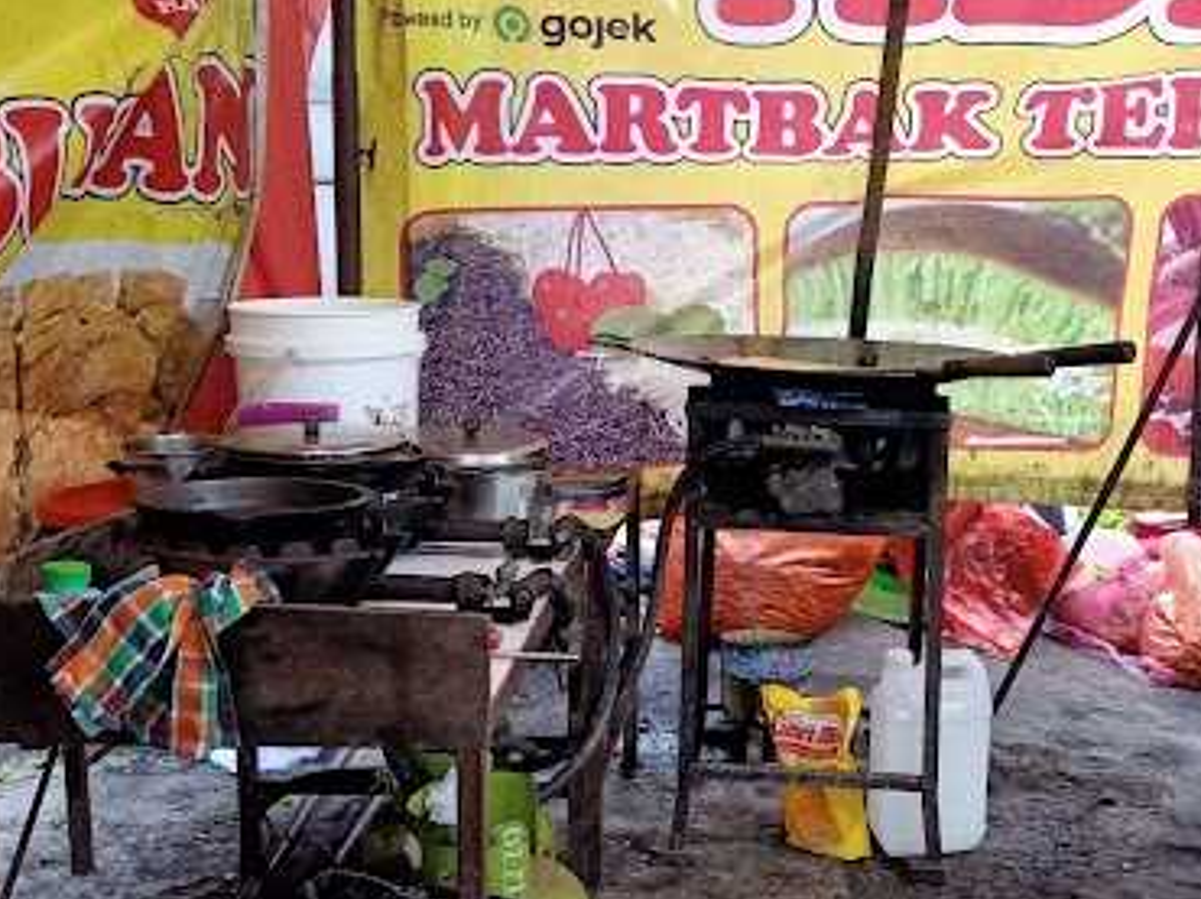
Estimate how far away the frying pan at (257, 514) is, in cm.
228.7
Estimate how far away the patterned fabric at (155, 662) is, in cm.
196.9
